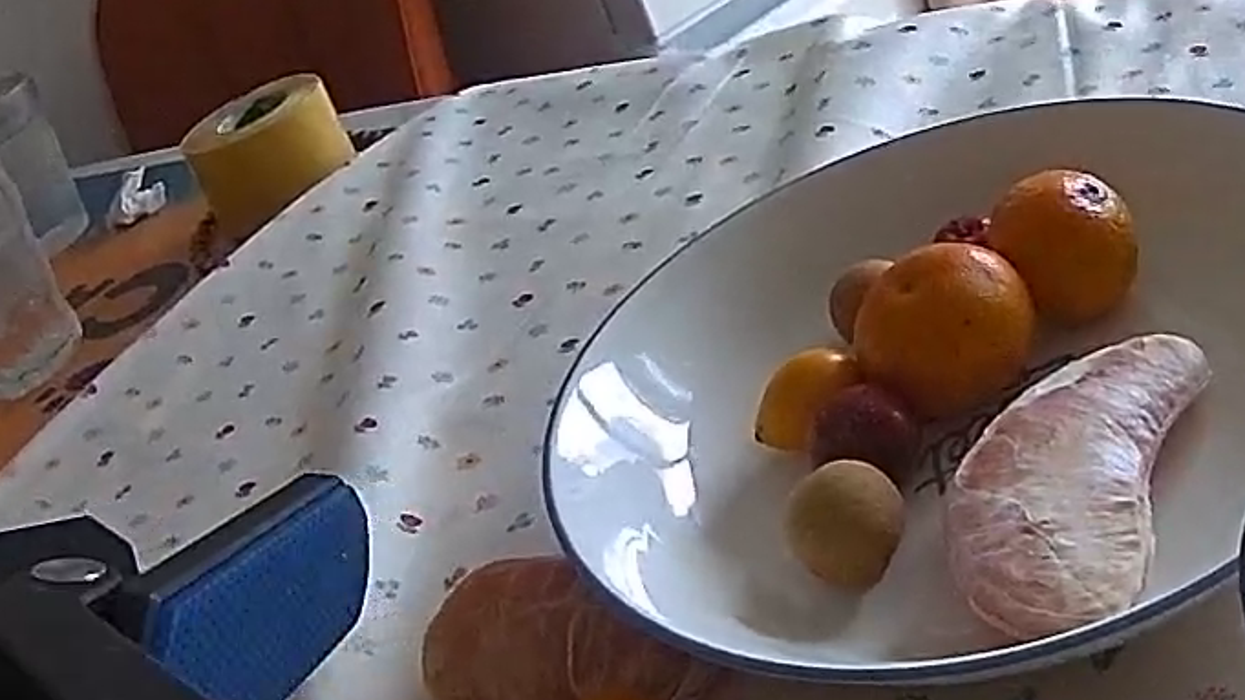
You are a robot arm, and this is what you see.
### If the tan round fruit located at (843, 518) and the yellow tape roll were slid sideways until both sat on one line of sight from the camera, which would block the view of the other, the yellow tape roll or the tan round fruit located at (843, 518)?
the tan round fruit

### The gripper is over the yellow tape roll and must go to the tan round fruit located at (843, 518). Which way across the image should it move, right or left?
right

### If this photo were rotated 90 degrees counterclockwise, would the yellow tape roll end up above or below the tan round fruit located at (843, 518)?
below

### If a level laser beam moves downward across the image from its top, which of the tan round fruit located at (843, 518) or the yellow tape roll does it cross first?
the yellow tape roll

### Taking the top-left corner as the origin, which would have the minimum y pixel coordinate, the yellow tape roll or the tan round fruit located at (843, 518)?
the yellow tape roll

